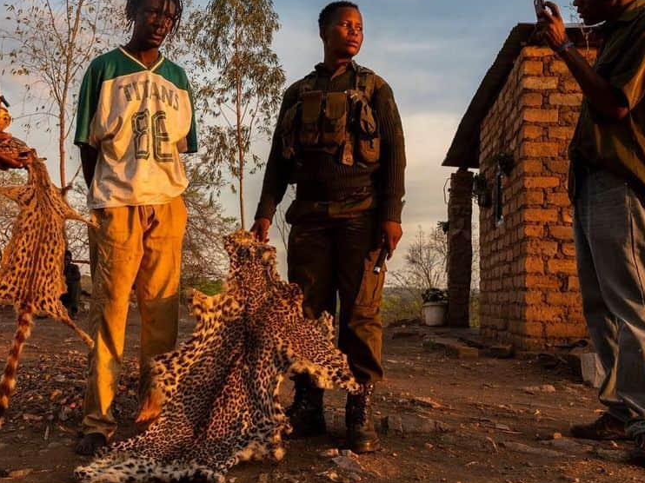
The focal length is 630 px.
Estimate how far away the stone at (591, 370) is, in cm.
552.0
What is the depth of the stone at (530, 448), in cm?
309.0
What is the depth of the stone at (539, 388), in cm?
524.6
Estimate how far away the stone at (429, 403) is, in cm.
417.2
